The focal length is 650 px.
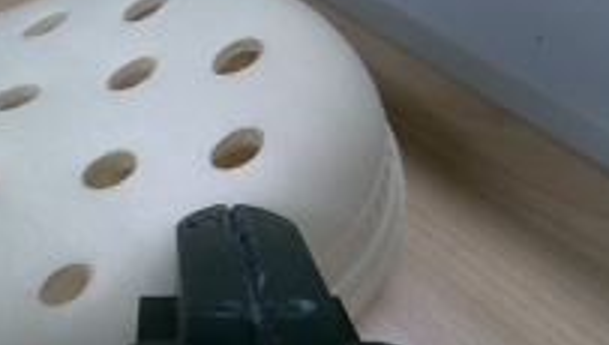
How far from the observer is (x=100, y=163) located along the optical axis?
0.368ft

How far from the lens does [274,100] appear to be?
12.5 cm

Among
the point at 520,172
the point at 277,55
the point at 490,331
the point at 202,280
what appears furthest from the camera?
the point at 520,172

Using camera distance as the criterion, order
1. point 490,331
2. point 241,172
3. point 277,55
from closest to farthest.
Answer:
point 241,172 < point 277,55 < point 490,331

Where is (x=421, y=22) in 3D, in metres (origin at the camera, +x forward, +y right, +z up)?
(0.197, 0.031, 0.042)

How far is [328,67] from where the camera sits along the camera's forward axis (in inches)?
5.41

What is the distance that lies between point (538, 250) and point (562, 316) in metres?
0.017

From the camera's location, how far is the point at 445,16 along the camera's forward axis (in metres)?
0.199

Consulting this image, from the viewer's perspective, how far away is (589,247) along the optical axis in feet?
0.570

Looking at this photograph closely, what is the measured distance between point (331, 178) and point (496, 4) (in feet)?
0.344

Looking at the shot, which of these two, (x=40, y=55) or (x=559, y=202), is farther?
(x=559, y=202)

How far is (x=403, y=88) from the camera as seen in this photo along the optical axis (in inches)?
7.82

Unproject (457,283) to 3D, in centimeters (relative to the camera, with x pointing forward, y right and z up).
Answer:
(16.8, 3.6, -2.8)

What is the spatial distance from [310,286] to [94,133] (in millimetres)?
54

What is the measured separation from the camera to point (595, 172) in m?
0.185

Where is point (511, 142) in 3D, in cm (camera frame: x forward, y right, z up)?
(19.0, 5.4, 0.7)

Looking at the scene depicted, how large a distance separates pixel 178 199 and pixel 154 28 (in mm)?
53

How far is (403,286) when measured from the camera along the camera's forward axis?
6.56 inches

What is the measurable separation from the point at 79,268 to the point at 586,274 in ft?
0.416

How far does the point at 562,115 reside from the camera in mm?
185

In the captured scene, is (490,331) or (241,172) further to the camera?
(490,331)

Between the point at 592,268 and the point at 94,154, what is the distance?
12.4 cm

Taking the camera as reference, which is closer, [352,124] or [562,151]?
[352,124]
